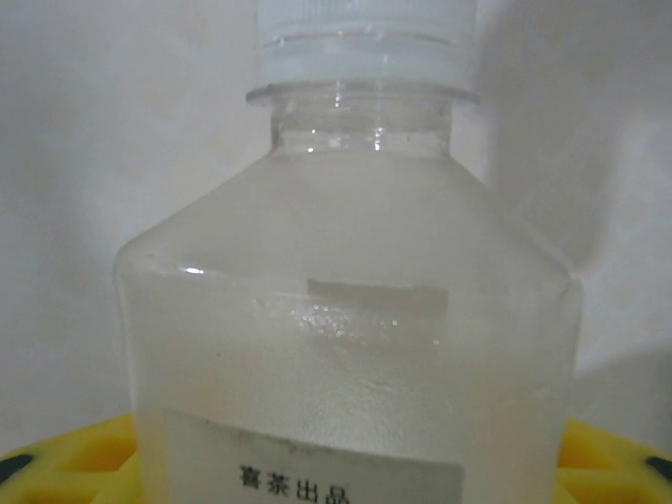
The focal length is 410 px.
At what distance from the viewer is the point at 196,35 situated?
0.784ft

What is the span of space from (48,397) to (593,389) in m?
0.464

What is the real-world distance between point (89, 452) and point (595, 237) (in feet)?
1.146

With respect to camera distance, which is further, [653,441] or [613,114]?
[653,441]

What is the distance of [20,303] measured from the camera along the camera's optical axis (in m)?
0.289

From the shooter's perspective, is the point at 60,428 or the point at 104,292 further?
the point at 60,428

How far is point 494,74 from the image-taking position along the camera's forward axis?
265mm

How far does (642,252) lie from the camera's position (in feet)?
1.060

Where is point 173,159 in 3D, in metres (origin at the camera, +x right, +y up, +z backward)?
(-0.104, 0.062, -0.263)

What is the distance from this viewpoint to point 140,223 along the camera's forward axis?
0.276 meters

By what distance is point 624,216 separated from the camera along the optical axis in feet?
1.020

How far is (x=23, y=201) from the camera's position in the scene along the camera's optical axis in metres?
0.263

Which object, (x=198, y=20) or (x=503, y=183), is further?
(x=503, y=183)

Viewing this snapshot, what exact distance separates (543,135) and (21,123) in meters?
0.335

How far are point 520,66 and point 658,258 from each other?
7.73 inches

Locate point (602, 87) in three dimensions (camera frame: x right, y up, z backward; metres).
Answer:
(0.179, 0.113, -0.275)

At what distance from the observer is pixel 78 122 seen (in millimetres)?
250

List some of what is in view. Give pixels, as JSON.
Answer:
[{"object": "frosted clear bottle", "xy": [347, 348]}]
